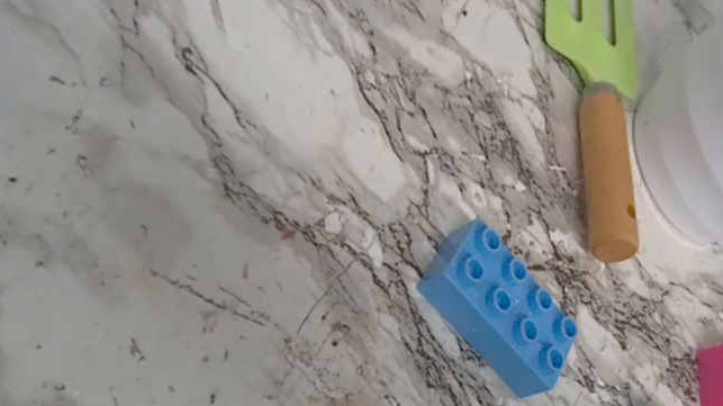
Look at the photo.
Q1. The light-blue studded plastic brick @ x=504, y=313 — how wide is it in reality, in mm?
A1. 35 millimetres

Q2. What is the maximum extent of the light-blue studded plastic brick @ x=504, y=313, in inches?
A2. 2.7 inches

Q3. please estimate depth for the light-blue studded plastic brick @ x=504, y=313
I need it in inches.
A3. 11.4 inches

